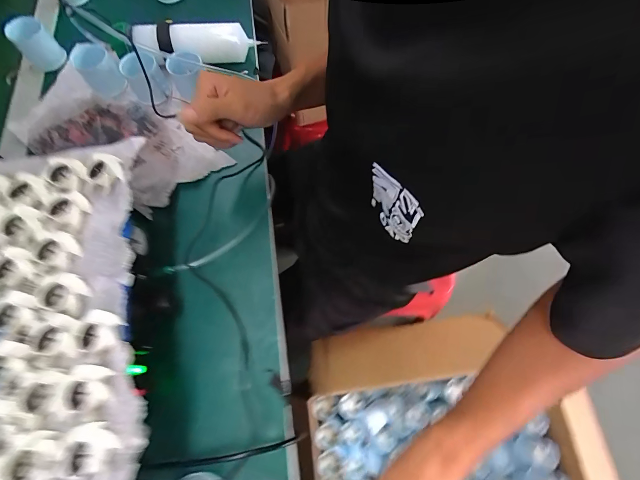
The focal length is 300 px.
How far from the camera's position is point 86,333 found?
269mm

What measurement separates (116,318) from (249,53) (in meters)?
0.451

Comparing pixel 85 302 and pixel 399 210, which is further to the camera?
pixel 85 302

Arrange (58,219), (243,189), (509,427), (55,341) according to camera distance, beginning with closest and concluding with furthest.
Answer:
(509,427), (55,341), (58,219), (243,189)

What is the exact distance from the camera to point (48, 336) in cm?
27.1

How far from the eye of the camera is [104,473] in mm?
236

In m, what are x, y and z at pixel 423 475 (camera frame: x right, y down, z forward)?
(0.073, 0.167, 0.215)

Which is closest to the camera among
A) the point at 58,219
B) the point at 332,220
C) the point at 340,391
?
the point at 58,219

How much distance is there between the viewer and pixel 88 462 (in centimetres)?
23.6

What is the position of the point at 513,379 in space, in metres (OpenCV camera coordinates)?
(0.156, 0.112, 0.246)

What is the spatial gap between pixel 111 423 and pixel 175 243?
0.682ft

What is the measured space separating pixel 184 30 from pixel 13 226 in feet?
1.197

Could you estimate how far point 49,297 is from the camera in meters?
0.279

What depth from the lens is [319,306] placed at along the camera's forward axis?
51.9 cm

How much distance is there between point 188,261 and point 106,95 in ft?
1.065

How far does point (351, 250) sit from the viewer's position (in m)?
0.506

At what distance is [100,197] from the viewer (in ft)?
1.060

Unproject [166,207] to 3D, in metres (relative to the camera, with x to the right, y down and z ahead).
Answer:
(-0.211, -0.045, 0.416)

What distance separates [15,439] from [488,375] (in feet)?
1.282

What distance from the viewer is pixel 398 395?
2.343 feet

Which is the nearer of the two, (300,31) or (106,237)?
(106,237)

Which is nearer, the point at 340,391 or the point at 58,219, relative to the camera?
the point at 58,219

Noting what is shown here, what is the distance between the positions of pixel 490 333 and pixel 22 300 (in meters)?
0.836
